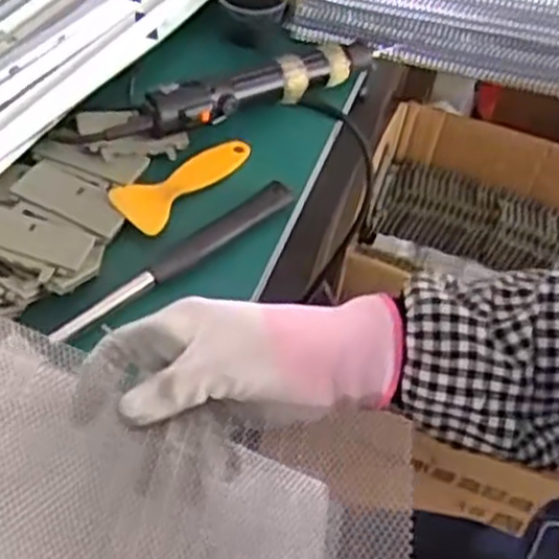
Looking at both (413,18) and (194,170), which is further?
(413,18)

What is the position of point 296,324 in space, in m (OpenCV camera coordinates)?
(0.009, 0.024, 0.456)

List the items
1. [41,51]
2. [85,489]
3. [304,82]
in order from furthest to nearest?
[304,82], [41,51], [85,489]

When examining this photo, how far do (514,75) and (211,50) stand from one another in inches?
10.76

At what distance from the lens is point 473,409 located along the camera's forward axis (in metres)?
0.449

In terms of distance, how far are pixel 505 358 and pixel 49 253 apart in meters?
0.294

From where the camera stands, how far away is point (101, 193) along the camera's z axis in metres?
0.607

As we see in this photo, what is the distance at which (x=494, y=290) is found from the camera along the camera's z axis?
470 mm

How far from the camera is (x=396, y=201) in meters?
0.916

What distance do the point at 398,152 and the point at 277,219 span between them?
0.370 meters

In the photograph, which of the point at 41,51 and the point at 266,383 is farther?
the point at 41,51

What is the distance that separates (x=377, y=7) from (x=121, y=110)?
23.9cm

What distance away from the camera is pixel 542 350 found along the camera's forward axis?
462 mm

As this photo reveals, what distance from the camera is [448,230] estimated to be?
2.934 ft

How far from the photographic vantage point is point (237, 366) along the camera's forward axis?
1.440 ft

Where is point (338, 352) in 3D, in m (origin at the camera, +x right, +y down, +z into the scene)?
(0.030, 0.038, 0.449)

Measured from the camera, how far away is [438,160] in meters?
0.917

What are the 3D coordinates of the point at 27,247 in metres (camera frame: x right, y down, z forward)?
(-0.170, -0.022, 0.542)

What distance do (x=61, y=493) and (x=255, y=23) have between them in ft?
1.520

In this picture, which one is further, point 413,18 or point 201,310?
point 413,18

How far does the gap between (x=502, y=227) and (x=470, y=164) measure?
7.9 cm

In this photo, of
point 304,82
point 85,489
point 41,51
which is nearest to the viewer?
point 85,489

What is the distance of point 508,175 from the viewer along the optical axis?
906mm
